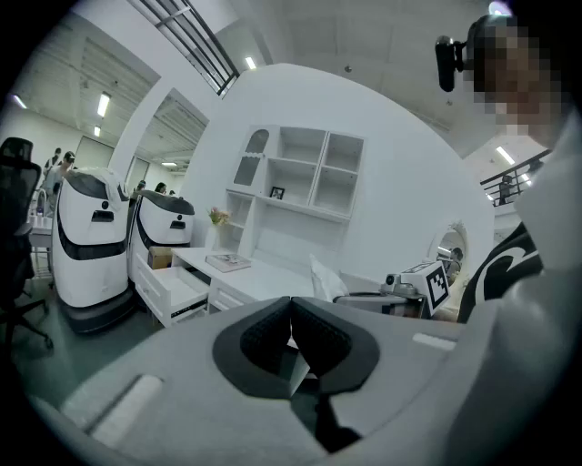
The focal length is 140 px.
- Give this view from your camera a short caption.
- Gripper facing a white desk and shelves
- How far back from the lens is the drawer at x=173, y=287 in cm?
- 66.3 centimetres
- How much is the distance from the spot at x=166, y=284 to the drawer at x=173, y=287 in cm?
- 4.9 centimetres
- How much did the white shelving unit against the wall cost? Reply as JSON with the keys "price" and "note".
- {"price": null, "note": "The photo can't show what the shelving unit cost."}
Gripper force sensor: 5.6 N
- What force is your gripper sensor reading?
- 5.6 N
- What's the distance to the spot at x=407, y=230 from the camera position in cm?
- 93.3 centimetres
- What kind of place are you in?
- A large indoor workspace
